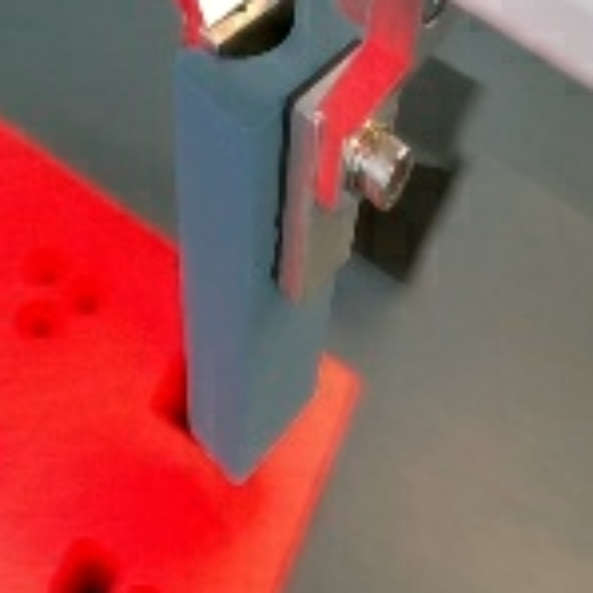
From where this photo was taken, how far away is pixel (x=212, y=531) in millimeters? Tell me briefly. I'd estimate 223 millimetres.
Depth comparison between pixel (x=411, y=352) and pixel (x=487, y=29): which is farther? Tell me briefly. Pixel (x=487, y=29), I'd say.
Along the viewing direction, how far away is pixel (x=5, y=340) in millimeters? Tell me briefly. The camera is 235 millimetres from pixel (x=5, y=340).
